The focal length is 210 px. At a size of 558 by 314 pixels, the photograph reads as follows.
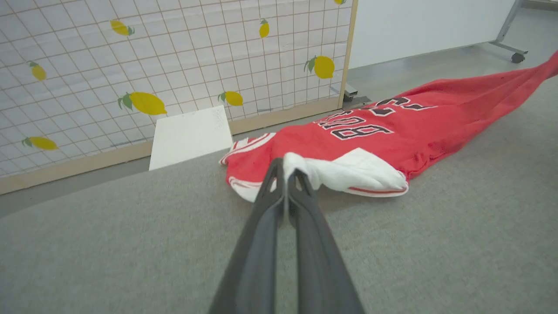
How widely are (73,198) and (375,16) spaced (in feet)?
3.612

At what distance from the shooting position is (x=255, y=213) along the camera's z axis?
0.240 ft

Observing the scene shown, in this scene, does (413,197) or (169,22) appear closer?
(413,197)

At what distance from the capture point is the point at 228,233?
175mm

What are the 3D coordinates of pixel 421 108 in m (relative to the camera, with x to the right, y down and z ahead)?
(0.184, -0.053, 0.271)

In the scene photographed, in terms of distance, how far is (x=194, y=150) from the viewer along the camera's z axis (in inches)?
22.96

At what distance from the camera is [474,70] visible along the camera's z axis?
1.110 metres

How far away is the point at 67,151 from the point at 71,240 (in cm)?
69.7

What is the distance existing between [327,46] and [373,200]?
66.5 cm

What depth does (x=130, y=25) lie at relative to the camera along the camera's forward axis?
50.8cm

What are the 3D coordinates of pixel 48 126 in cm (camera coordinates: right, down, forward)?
(-68.1, -6.9, 59.4)

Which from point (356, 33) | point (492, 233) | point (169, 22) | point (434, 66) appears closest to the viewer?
point (492, 233)

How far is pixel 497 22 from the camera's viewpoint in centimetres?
111.3

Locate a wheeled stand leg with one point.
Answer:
[516,54]

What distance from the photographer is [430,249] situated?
0.152 m

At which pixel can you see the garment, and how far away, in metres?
[392, 131], 0.255 metres

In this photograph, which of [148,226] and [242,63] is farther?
[242,63]

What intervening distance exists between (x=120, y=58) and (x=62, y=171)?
0.491 meters

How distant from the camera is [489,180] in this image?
7.53 inches
